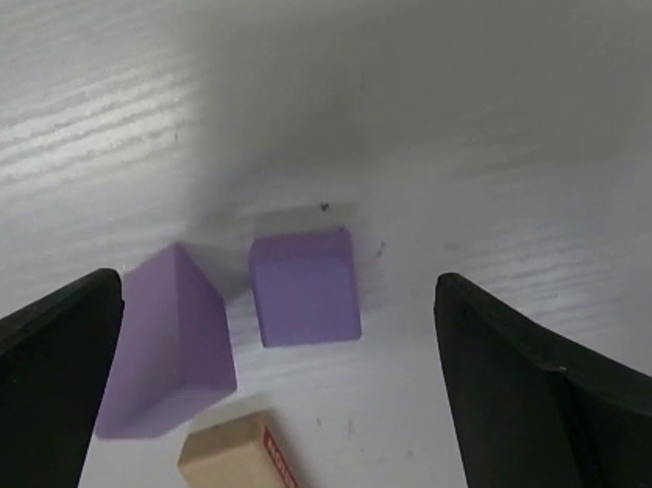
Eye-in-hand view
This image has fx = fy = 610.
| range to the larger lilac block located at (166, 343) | 159 millimetres. |
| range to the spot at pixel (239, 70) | 166 millimetres. |
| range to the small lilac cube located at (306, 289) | 174 millimetres. |
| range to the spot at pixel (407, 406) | 206 millimetres. |
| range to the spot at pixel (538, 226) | 182 millimetres. |
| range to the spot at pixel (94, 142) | 173 millimetres. |
